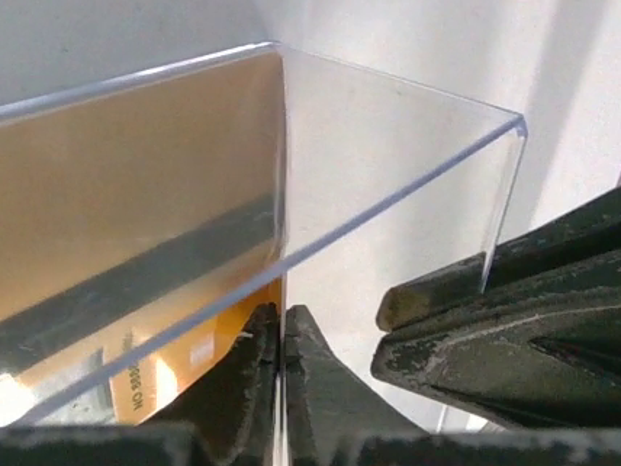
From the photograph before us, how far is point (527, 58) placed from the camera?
10.48 inches

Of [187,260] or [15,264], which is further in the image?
[187,260]

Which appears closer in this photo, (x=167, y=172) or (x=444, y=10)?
(x=167, y=172)

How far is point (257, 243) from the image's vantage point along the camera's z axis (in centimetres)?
16.9

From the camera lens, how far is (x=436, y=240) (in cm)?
27.2

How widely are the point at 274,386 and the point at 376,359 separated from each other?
52 mm

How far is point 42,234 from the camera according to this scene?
11.6 cm

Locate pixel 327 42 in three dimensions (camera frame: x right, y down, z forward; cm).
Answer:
(0.4, -4.9, 16.1)

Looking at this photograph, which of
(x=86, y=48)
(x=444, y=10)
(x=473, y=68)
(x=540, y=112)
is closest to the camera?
(x=86, y=48)

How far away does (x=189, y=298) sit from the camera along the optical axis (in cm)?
15.4

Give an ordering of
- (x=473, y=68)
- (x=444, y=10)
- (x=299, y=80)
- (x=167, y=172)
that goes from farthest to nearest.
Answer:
(x=473, y=68)
(x=444, y=10)
(x=299, y=80)
(x=167, y=172)

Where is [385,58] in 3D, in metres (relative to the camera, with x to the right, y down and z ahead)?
(0.022, -0.051, 0.185)

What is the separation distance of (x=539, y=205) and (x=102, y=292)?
0.978 feet

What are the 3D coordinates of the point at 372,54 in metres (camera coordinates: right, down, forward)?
(0.017, -0.051, 0.179)

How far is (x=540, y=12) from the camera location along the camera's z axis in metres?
0.257

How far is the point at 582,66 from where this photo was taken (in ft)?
1.073

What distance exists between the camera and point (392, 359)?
5.64 inches

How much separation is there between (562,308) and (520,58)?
166 mm

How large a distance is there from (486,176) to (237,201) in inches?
6.41

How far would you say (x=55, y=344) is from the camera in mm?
129

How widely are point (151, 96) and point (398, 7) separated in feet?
0.288

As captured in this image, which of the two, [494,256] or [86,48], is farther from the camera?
[494,256]

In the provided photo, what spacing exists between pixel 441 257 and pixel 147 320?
0.171 m
